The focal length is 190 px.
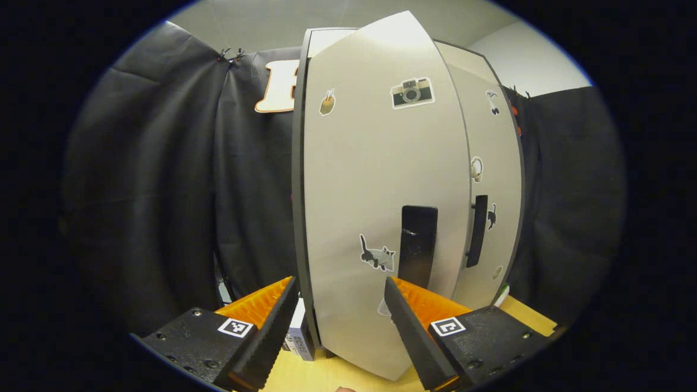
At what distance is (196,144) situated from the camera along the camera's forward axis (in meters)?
0.471

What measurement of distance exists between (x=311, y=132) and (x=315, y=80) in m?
0.118

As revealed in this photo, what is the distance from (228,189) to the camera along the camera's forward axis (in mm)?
611

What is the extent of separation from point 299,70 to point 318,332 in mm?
668

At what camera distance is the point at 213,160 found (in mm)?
572

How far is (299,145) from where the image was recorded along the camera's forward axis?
305 mm

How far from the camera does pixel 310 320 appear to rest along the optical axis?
342 millimetres

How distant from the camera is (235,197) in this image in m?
0.628

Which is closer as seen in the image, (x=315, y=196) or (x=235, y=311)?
(x=235, y=311)

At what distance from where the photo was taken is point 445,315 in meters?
0.076

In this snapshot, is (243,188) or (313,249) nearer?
(313,249)

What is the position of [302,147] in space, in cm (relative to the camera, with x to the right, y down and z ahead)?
(-7.7, -9.3, 30.7)

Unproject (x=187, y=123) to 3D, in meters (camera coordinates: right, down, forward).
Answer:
(-0.525, -0.276, 0.413)

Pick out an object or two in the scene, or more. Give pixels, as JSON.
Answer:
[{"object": "black handle", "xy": [418, 244]}]

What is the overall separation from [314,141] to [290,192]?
425 millimetres

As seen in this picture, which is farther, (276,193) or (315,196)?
(276,193)

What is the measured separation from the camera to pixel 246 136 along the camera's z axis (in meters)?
0.617

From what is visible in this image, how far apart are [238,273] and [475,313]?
2.657 ft
